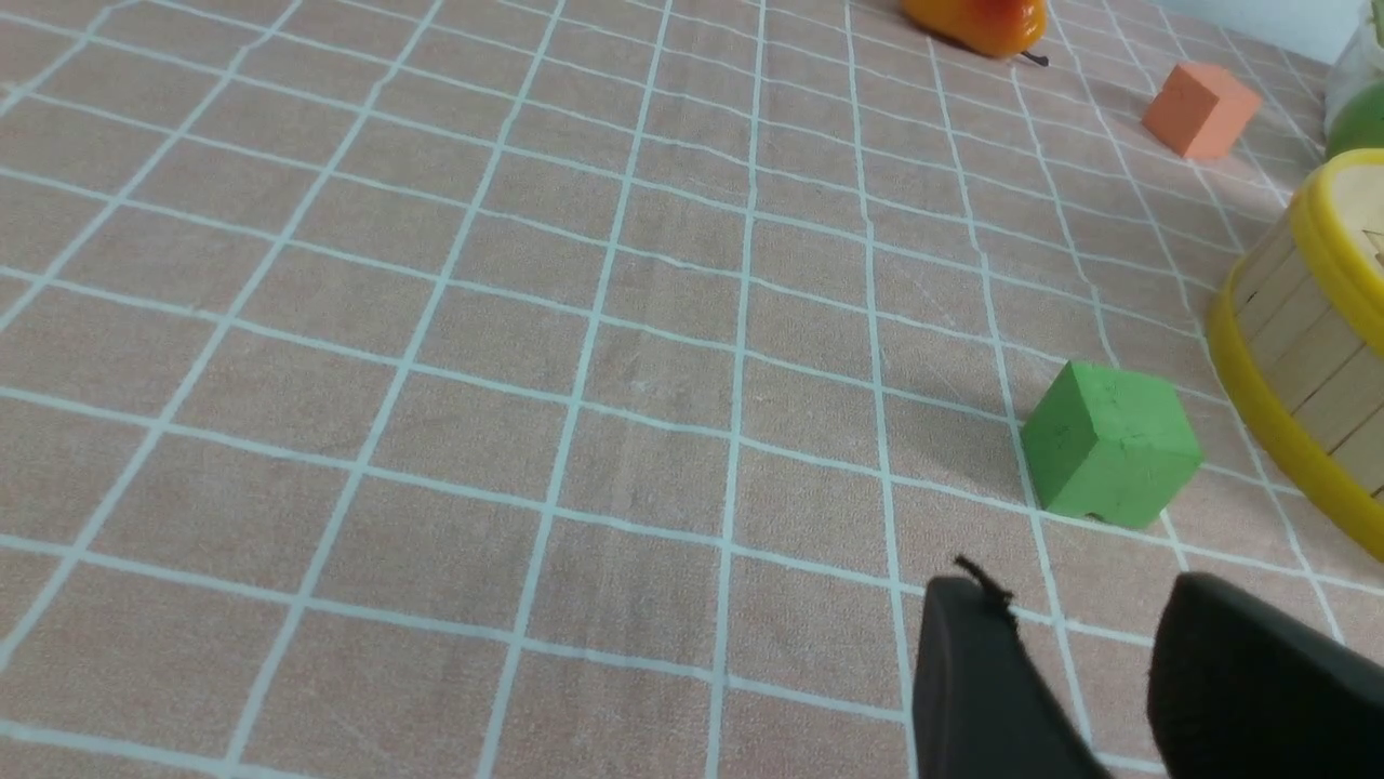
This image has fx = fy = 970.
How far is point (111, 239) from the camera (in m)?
0.267
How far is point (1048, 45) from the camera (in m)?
0.588
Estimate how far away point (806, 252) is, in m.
0.356
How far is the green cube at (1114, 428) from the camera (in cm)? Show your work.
Actual span ≈ 4.4 cm
Endpoints: (1098, 520), (1125, 371)
Span in pixels = √((1125 - 1098)² + (520 - 371)²) = 151 px
Depth = focal length · actual span / span in pixels = 970 · 4.4 / 151 = 28.3 cm
